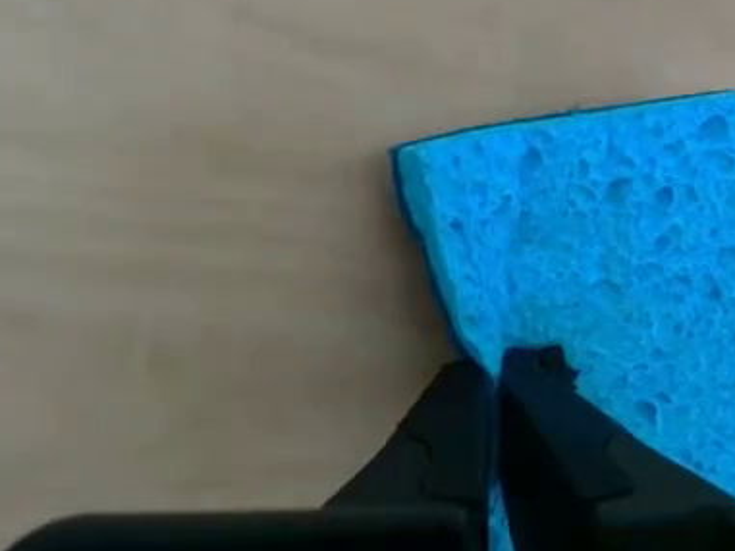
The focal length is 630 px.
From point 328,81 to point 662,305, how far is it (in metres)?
0.066

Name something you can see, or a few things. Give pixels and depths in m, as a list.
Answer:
- sponge [629, 276]: 0.100 m

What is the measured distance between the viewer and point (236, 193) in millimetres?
98

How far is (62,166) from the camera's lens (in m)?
0.092

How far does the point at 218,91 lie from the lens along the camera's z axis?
0.095 metres

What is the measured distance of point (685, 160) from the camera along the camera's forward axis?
0.318ft

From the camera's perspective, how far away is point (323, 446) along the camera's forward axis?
10.8cm

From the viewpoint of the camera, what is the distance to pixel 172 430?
0.102 m

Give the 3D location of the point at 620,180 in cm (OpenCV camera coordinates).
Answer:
(4.1, -1.5, 9.7)

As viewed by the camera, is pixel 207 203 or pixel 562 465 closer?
pixel 562 465

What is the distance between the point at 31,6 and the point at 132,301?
4.3cm

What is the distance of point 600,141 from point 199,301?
67 mm

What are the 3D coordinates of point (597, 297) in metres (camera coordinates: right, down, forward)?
(0.038, 0.004, 0.100)

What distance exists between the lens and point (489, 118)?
104 millimetres

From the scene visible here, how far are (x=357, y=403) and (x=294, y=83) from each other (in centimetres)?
5.3

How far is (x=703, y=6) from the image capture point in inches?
4.31
